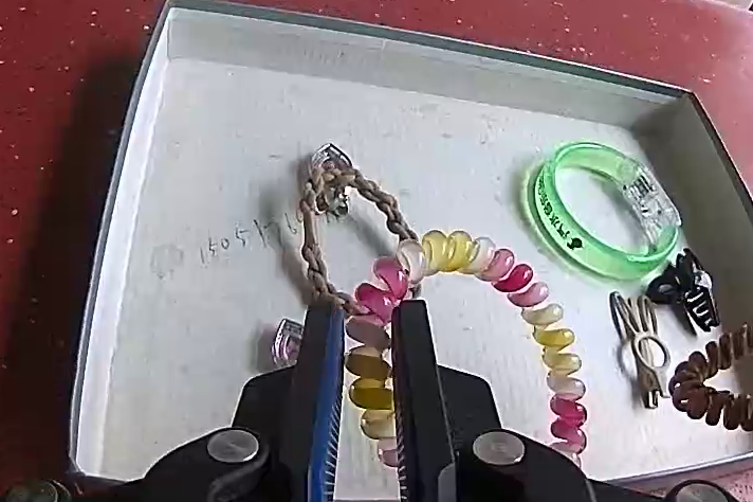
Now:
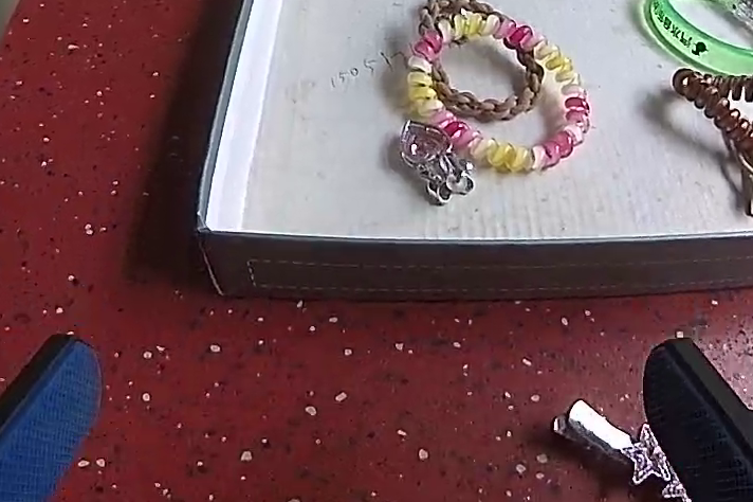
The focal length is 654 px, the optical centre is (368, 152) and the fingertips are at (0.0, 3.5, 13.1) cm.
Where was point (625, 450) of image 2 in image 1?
out of view
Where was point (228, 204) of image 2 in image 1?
[95, 413]
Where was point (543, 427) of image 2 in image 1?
out of view
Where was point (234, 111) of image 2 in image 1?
[100, 299]
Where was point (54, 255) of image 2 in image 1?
out of view
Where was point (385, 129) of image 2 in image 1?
[252, 319]
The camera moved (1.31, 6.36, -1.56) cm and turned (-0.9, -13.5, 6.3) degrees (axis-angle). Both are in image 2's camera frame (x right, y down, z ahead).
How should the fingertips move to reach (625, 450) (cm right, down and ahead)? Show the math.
Match in image 1: out of view, so can't triangulate
Estimated depth ≈ 15.2 cm
Right of the camera ≈ 6.9 cm
Down from the camera ≈ 7.9 cm
From the fingertips = (right, down, depth) - fingertips = (6.9, 7.9, 15.2) - (0.0, 3.5, 13.1) = (6.9, 4.4, 2.1) cm
Would the fingertips close on that exact spot? no
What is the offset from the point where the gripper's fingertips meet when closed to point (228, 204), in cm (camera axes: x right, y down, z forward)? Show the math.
Match in image 1: (95, 413)
Lens distortion: too large to triangulate
Estimated depth ≈ 20.0 cm
Right of the camera = (x - centre x) · depth / focal length = (228 - 368) · 20.0 / 654 = -4.3 cm
Down from the camera = (y - centre y) · depth / focal length = (204 - 152) · 20.0 / 654 = 1.6 cm
From the fingertips = (right, down, depth) - fingertips = (-4.3, 1.6, 20.0) - (0.0, 3.5, 13.1) = (-4.3, -1.9, 6.9) cm
Would the fingertips close on that exact spot? no
